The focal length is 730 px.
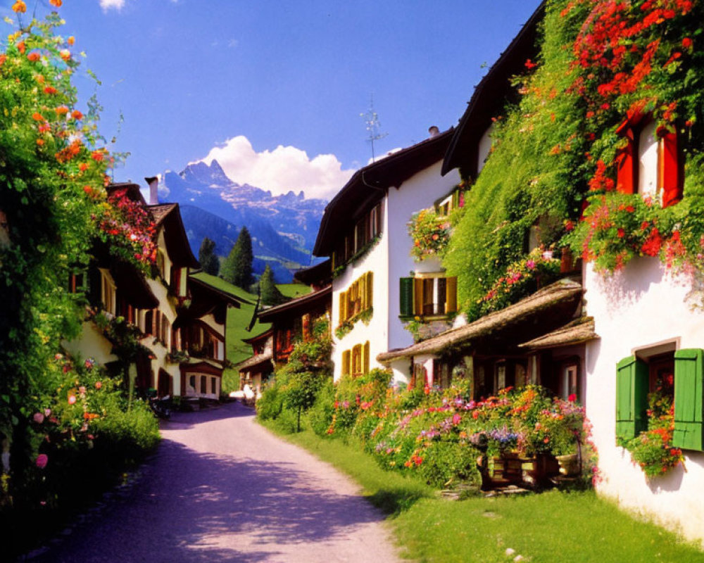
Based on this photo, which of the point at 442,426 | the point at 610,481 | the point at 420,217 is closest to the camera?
the point at 610,481

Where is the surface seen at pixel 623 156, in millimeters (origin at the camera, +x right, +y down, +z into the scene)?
(3602, -1658, 9711)

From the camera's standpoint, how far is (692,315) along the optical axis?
795 centimetres

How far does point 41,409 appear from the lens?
8.49m

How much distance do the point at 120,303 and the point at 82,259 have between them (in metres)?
15.2

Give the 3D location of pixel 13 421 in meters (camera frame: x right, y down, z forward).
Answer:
(-3.57, 1.47, 7.72)

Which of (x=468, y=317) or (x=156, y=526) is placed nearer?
(x=156, y=526)

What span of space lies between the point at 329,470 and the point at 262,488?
2.90 metres

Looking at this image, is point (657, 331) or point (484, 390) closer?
point (657, 331)

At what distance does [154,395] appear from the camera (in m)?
28.6

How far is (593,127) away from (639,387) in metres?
3.64

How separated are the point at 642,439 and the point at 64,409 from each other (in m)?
7.87

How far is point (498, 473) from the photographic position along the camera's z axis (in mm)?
11609

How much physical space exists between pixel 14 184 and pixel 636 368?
7.56m

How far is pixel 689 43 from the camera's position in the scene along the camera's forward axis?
26.1 ft

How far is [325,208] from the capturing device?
2702 cm

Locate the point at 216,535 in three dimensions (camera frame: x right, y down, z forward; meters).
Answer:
(-1.84, 3.44, 9.92)

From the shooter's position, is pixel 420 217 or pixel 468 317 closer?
pixel 468 317

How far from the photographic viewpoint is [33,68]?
321 inches

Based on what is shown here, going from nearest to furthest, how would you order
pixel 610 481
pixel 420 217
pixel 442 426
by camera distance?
pixel 610 481
pixel 442 426
pixel 420 217

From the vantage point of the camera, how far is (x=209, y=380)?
5094 centimetres

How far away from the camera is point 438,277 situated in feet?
72.2

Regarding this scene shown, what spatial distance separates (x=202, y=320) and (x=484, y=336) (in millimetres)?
36023
